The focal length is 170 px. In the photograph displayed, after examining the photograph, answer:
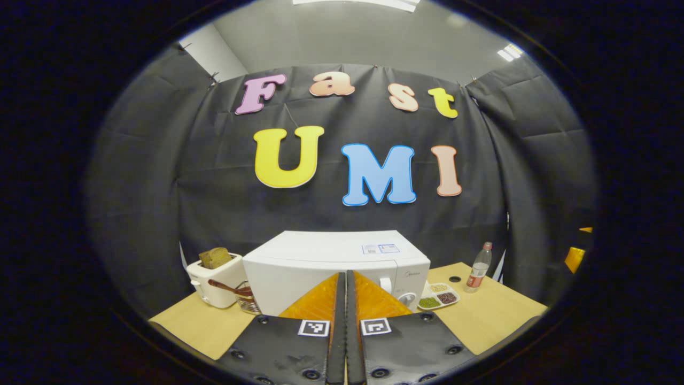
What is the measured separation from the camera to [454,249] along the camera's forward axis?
0.756 meters

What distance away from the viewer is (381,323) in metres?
0.062

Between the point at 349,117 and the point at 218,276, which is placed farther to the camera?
the point at 349,117

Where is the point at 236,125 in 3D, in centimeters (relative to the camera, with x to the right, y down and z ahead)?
(-59.0, -45.4, 74.4)

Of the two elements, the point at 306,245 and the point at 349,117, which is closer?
the point at 306,245

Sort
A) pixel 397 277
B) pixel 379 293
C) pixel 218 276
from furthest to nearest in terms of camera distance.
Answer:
pixel 218 276, pixel 397 277, pixel 379 293

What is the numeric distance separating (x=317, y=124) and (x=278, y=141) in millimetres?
219

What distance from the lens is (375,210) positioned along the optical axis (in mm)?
798

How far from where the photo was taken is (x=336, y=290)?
0.364 feet

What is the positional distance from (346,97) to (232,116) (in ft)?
2.199

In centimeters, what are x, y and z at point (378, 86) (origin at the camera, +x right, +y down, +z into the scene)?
(21.7, -75.3, 80.7)

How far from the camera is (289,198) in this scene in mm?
768

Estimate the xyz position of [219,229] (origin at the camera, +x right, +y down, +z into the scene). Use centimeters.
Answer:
(-63.7, 19.2, 70.3)

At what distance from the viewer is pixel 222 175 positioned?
71.2 centimetres

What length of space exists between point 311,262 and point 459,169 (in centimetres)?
94.8

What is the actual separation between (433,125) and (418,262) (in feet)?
2.958

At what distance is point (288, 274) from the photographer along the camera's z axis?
32.5cm

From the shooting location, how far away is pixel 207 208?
27.06 inches

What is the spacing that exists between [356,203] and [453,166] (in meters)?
0.615

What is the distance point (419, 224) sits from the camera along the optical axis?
0.789 meters

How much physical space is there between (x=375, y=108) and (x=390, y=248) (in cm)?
80.3

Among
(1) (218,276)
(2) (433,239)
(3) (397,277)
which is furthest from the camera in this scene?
(2) (433,239)
